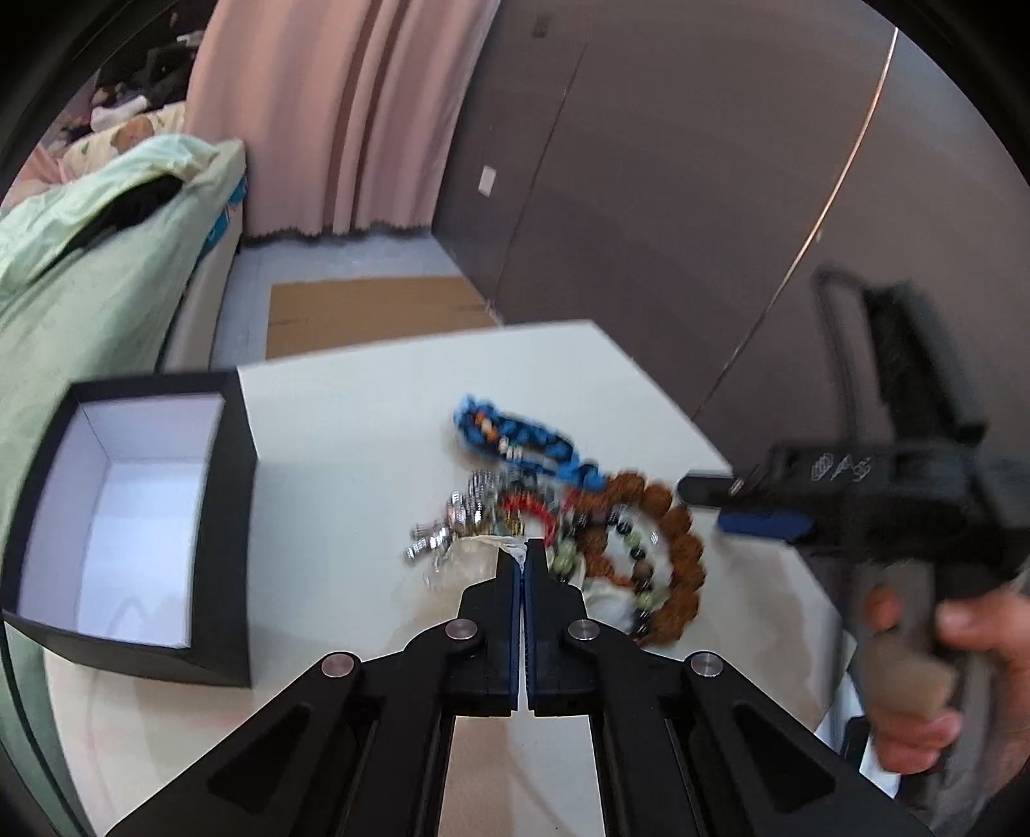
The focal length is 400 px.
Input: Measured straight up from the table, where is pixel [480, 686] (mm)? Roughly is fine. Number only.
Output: 84
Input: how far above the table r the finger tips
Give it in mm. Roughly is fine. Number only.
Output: 47
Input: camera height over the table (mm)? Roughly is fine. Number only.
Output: 163
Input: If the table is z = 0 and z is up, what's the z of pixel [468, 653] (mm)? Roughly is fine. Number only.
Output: 81
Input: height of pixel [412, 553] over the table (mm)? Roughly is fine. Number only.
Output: 0
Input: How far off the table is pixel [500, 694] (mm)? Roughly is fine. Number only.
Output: 85
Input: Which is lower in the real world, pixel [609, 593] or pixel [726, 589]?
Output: pixel [726, 589]
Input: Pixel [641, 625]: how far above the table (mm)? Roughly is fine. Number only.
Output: 18
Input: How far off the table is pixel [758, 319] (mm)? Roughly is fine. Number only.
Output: 22
